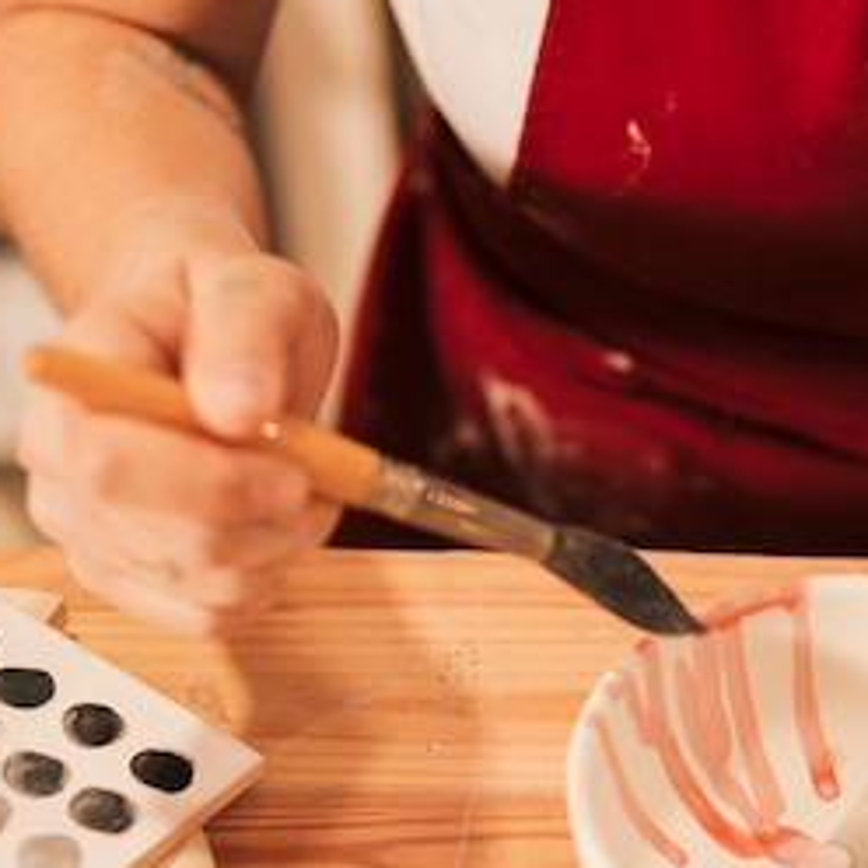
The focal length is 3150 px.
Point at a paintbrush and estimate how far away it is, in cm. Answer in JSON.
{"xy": [386, 491], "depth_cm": 75.9}
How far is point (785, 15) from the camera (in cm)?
85.6
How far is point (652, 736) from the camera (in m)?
0.796
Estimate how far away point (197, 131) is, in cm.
92.2
